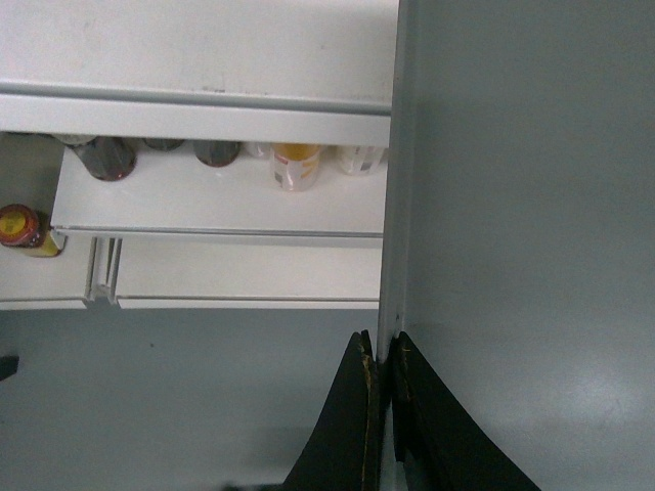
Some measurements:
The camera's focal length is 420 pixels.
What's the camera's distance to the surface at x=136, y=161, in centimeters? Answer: Approx. 55.4 cm.
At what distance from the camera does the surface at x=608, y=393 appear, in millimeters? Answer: Approx. 110 mm.
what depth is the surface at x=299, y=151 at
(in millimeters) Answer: Approx. 464 mm.
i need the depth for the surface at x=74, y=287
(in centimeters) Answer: Approx. 73.2 cm.
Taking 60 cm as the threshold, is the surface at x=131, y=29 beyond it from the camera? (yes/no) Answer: No.
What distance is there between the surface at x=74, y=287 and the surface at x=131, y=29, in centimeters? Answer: Approx. 59.4 cm.
